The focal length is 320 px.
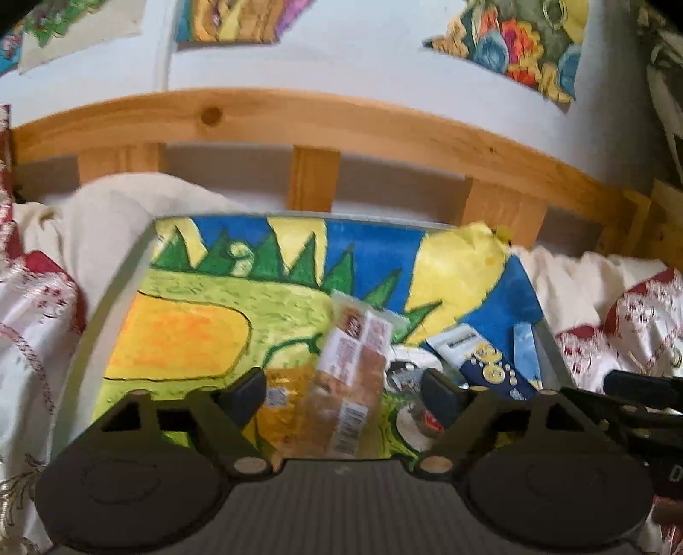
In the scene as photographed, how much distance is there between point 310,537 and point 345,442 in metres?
0.109

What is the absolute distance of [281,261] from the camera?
0.909ft

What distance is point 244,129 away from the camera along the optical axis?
0.835 feet

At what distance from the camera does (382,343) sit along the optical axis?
19.7 cm

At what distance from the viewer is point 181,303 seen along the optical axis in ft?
0.782

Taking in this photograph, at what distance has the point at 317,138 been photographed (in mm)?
266

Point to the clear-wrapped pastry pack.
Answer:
(354,363)

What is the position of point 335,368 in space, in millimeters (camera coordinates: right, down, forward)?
(-5, 40, 174)

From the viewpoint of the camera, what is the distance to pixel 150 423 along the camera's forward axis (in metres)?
0.069

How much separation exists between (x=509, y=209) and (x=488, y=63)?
0.189 meters

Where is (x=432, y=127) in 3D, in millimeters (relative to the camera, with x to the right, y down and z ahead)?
(85, -163, 264)

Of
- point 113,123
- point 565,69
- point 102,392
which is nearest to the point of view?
point 102,392

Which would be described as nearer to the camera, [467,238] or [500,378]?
[500,378]

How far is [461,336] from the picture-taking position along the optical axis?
0.238m

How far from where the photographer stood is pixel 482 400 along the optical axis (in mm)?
89

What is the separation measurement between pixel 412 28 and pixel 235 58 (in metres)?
0.200

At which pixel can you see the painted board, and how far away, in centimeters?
[179,337], 21.7 centimeters

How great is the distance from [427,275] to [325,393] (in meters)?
0.169

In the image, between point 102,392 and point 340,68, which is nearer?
point 102,392
